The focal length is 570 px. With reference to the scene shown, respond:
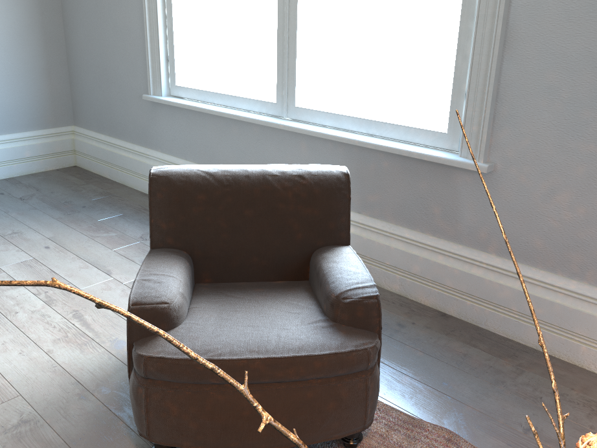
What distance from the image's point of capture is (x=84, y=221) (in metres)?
3.88

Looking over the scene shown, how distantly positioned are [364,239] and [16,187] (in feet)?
9.84

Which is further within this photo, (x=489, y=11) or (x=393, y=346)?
(x=393, y=346)

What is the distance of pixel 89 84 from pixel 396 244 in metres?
3.15

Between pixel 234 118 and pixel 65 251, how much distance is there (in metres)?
1.28

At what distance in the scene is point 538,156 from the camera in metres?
2.38

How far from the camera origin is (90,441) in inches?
76.7

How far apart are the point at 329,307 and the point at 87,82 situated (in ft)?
12.3

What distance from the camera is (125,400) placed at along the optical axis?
2155mm

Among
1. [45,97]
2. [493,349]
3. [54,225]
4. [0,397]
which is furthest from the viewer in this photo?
[45,97]

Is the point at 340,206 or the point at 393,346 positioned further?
the point at 393,346

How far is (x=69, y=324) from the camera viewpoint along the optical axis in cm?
264

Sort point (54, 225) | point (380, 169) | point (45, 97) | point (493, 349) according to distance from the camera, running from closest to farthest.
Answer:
1. point (493, 349)
2. point (380, 169)
3. point (54, 225)
4. point (45, 97)

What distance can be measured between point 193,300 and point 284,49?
1.74 meters

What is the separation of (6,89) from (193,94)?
5.92 ft

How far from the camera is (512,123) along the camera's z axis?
242 centimetres

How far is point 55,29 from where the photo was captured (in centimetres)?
477

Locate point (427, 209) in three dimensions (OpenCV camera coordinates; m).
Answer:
(0.63, -0.07, 2.81)

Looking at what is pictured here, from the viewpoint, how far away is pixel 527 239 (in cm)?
250

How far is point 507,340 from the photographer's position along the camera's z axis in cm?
261

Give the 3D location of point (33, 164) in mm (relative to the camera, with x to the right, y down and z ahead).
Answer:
(-2269, -513, 4893)

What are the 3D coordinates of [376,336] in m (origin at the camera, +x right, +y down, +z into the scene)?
(0.25, 0.36, 1.82)

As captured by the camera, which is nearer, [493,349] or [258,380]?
[258,380]
